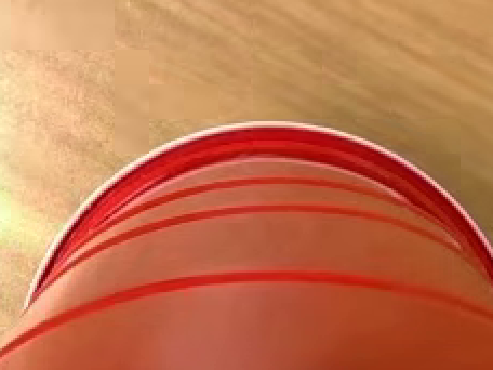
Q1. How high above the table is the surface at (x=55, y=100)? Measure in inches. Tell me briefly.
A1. Relative to the table, the height of the surface at (x=55, y=100) is 0.0 inches.

